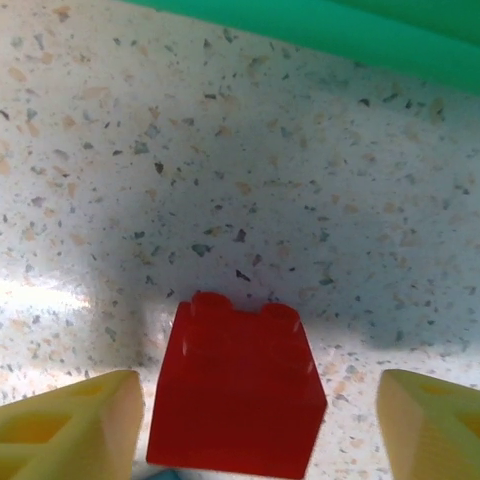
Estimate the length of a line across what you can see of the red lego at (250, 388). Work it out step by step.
Real span ~ 3.1 cm
Edge pixels: (159, 375), (326, 399)
Span in the image = sqrt((326 - 159)**2 + (399 - 375)**2) = 169 px
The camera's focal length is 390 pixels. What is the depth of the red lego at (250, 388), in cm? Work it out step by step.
Distance = focal length * real span / span in the image = 390 * 3.1 / 169 = 7.2 cm
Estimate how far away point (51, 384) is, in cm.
10.4
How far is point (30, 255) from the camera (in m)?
0.092
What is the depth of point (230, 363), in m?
0.074
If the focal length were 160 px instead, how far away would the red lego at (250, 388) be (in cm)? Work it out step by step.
Distance = focal length * real span / span in the image = 160 * 3.1 / 169 = 2.9 cm
